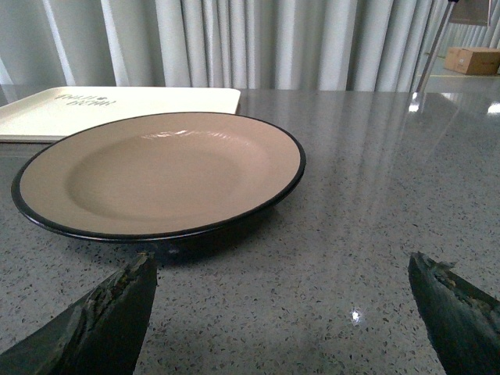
What is the distance that the fingertips are from the plate seen at (164,176)? No need to be exact. Tell me briefly.
=> 0.22 meters, roughly.
